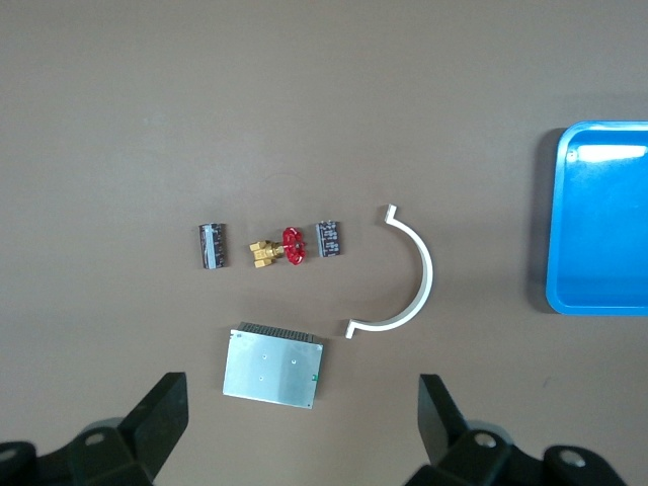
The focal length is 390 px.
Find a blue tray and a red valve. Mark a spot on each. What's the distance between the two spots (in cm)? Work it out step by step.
Blue tray: at (597, 272), depth ≈ 56.5 cm
Red valve: at (294, 242), depth ≈ 52.5 cm
Difference across the image ≈ 43.9 cm
Depth difference = 56.5 − 52.5 = 4.0 cm
Distance = √(difference across the image² + depth difference²) = √(43.9² + 4.0²) = 44.1 cm
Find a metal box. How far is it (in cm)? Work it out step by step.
Pixel: (273, 361)
Edges: (226, 357), (318, 372)
Span in pixels = √((318 − 226)² + (372 − 357)²) = 93 px
Real span ≈ 13.0 cm
Distance from the camera = focal length × real span ÷ span in pixels = 390 × 13.0 ÷ 93 = 54.5 cm
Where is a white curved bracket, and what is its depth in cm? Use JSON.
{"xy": [417, 304], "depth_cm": 55.1}
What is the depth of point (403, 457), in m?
0.604
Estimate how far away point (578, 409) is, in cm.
59.2
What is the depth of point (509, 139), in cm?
54.4
